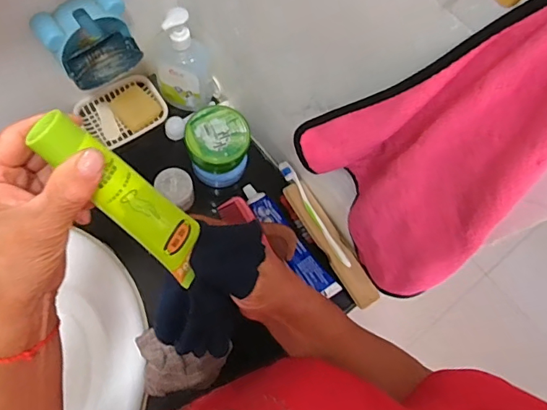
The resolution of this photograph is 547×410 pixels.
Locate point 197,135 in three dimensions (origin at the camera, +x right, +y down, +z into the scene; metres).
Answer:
(-0.110, -0.099, 0.650)

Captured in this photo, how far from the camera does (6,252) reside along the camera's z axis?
9.43 inches

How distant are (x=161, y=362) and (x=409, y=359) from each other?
32.2cm

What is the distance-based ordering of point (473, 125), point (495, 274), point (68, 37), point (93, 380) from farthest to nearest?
point (495, 274) > point (93, 380) > point (68, 37) > point (473, 125)

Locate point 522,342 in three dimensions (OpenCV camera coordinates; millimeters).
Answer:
(849, 473, 1703)

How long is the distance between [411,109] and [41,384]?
0.340m

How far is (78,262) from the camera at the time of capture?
25.72 inches

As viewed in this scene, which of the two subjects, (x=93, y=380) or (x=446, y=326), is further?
(x=446, y=326)

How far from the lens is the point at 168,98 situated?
767mm

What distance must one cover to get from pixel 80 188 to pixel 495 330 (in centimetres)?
178.6

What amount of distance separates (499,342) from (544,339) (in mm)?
135

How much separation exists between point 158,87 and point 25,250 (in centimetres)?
56.6

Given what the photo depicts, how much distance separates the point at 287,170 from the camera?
0.707m

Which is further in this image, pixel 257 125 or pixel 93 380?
pixel 257 125

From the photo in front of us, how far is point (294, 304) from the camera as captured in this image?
389 millimetres

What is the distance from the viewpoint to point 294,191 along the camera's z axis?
71.0cm

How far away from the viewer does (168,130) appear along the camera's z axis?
75.1 cm

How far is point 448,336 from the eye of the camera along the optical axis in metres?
1.792

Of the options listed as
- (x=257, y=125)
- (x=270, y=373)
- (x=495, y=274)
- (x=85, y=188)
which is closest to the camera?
(x=85, y=188)

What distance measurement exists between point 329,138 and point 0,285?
1.081ft

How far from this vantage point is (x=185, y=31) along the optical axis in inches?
25.27

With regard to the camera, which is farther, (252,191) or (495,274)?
(495,274)

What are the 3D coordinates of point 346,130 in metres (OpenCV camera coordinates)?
(0.068, -0.073, 0.454)
